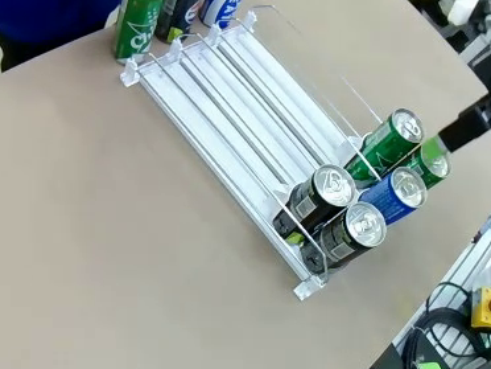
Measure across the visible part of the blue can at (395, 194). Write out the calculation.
Real span ~ 5.0 cm
Opposite edges: (384, 178), (410, 214)
Span in the image = sqrt((410 - 384)**2 + (214 - 178)**2) = 44 px
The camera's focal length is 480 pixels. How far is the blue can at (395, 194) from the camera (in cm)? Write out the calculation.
Distance = focal length * real span / span in the image = 480 * 5.0 / 44 = 54.5 cm
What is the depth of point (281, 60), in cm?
71.6
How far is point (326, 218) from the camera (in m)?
0.521
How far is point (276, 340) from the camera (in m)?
0.560
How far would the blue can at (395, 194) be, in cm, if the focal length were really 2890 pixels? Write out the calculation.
Distance = focal length * real span / span in the image = 2890 * 5.0 / 44 = 328.4 cm
